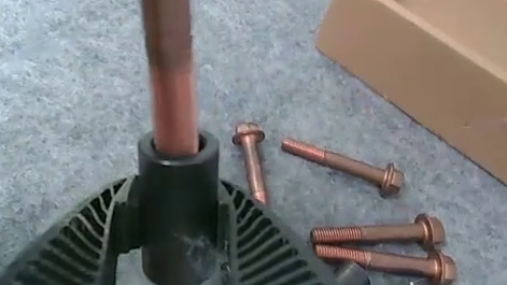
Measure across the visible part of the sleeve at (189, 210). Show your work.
Physical size ≈ 2.0 cm
Endpoints: (137, 210), (218, 211)
Apparent size = √((218 − 137)² + (211 − 210)²) = 81 px
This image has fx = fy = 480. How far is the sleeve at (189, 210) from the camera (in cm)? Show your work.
Distance from the camera = focal length × physical size ÷ apparent size = 480 × 2.0 ÷ 81 = 11.9 cm
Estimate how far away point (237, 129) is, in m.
0.30
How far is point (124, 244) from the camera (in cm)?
12.1
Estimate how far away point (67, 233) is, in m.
0.10
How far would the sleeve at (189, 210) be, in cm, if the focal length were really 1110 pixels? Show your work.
Distance from the camera = focal length × physical size ÷ apparent size = 1110 × 2.0 ÷ 81 = 27.4 cm
